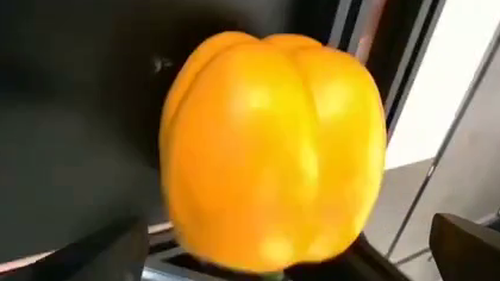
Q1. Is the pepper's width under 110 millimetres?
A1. yes

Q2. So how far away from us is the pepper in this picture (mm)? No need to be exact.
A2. 114

